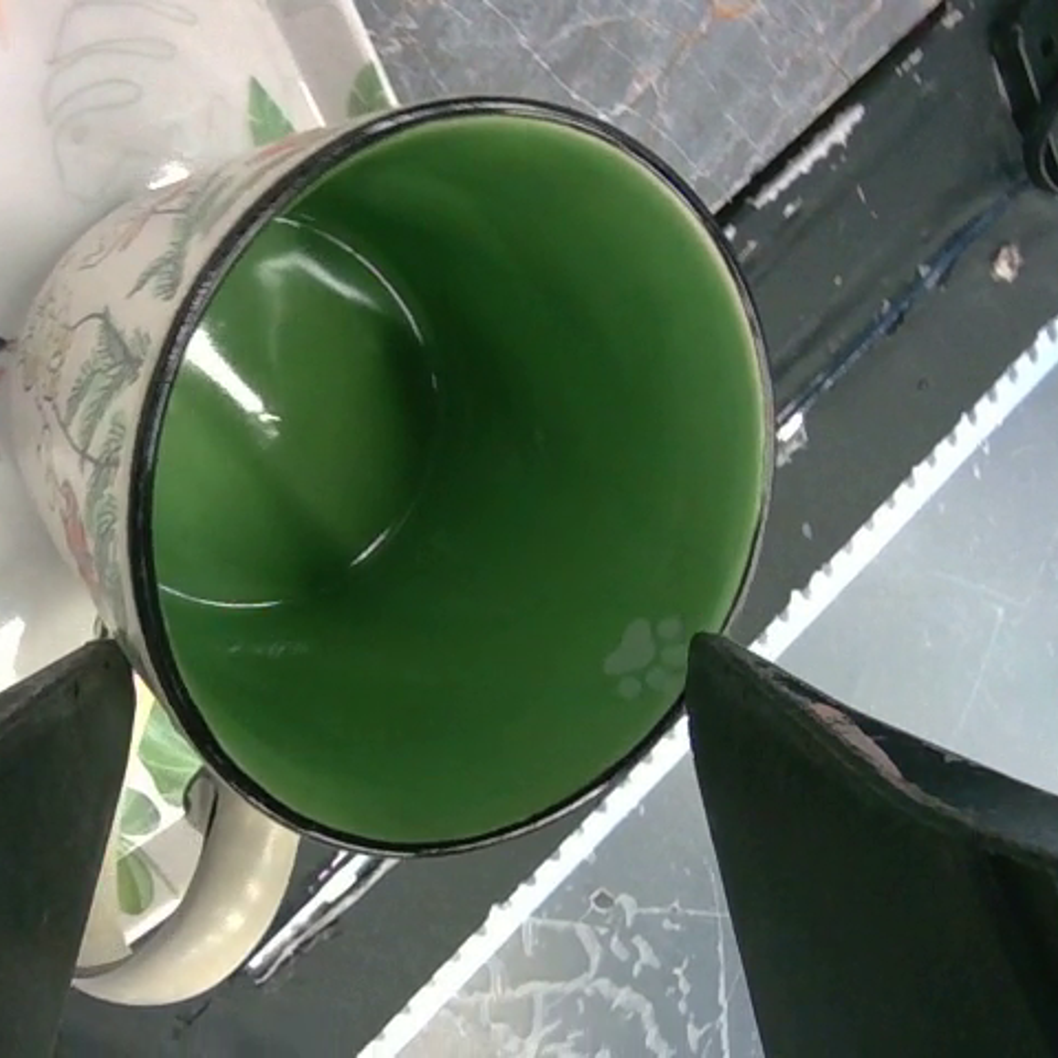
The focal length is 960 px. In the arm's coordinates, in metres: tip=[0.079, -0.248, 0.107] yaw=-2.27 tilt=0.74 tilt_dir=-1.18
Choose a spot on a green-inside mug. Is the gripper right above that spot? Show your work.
Green-inside mug: pixel (386, 417)
Where the gripper would land: (281, 543)
Gap right in the image ≈ 0.025 m
Gap up in the image ≈ 0.028 m
Image right, in the arm's axes = (cos(yaw), sin(yaw)) = (cos(-2.27), sin(-2.27)) = (-0.644, -0.765)
Image up, in the arm's axes = (-sin(yaw), cos(yaw)) = (0.765, -0.644)
Move = gap right × image right + gap up × image up = 0.025 × (-0.644, -0.765) + 0.028 × (0.765, -0.644) = (0.005, -0.037) m
Target = tip + move = (0.079, -0.248) + (0.005, -0.037) = (0.084, -0.285) m
Distance to move = √(0.005² + (-0.037)²) = 0.037 m
Lined up (within 0.02 m)? 0.037 ≥ 0.02, so no
